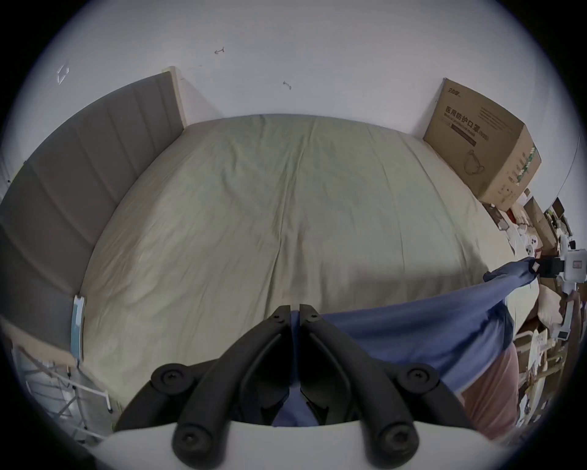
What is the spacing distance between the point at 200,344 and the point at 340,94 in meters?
1.096

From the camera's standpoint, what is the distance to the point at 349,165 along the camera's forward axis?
0.484 meters

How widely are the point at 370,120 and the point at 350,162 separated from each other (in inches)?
23.92

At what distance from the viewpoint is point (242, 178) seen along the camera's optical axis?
41.9 centimetres

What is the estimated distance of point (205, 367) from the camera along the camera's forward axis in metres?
0.054

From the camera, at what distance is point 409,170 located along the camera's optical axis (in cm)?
51.7

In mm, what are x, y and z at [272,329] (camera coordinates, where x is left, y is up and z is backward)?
(11, -49, -82)

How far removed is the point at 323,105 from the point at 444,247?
868mm

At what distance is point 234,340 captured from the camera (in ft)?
0.695

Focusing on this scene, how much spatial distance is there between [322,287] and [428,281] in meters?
0.228

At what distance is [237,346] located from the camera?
2.59 inches

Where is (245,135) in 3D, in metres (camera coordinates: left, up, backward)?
(0.186, 0.388, -0.587)

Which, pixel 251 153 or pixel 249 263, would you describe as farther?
pixel 251 153

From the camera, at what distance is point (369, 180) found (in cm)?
44.7

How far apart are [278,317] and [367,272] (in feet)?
0.787

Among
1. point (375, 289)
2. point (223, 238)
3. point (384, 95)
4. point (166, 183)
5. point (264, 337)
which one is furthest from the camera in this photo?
point (384, 95)

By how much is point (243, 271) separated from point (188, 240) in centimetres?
13.9

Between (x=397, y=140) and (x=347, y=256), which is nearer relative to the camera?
(x=347, y=256)

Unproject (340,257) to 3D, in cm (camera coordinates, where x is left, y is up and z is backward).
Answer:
(-8.4, -3.9, -30.3)

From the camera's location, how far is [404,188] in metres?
0.446

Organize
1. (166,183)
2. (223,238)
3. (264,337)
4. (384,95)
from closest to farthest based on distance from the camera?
(264,337) < (223,238) < (166,183) < (384,95)

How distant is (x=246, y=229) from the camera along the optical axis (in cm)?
32.9

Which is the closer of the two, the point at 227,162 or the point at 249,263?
the point at 249,263
